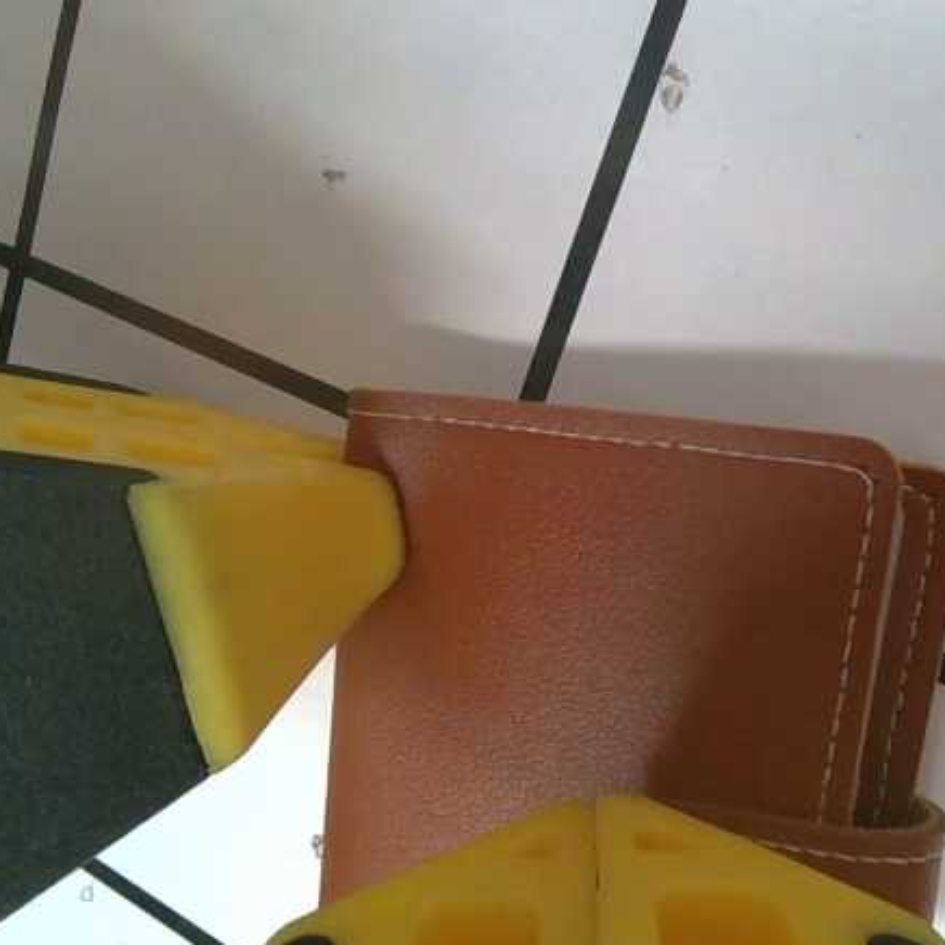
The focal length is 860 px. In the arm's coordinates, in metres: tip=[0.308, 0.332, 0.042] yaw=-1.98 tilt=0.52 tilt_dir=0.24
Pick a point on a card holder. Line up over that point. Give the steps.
Card holder: pixel (662, 607)
Where the gripper would land: (628, 805)
Gap right in the picture ~ 0.004 m
Gap up in the picture ~ 0.025 m
Picture right, in the arm's axes = (cos(yaw), sin(yaw)) = (cos(-1.98), sin(-1.98)) = (-0.398, -0.917)
Picture up, in the arm's axes = (-sin(yaw), cos(yaw)) = (0.917, -0.398)
Move = gap right * picture right + gap up * picture up = 0.004 * (-0.398, -0.917) + 0.025 * (0.917, -0.398) = (0.021, -0.014) m
Target = tip + move = (0.308, 0.332) + (0.021, -0.014) = (0.329, 0.318) m
Length of the move = sqrt(0.021**2 + (-0.014)**2) = 0.025 m
Lined up before the move (within 0.02 m)? 0.025 >= 0.02, so no
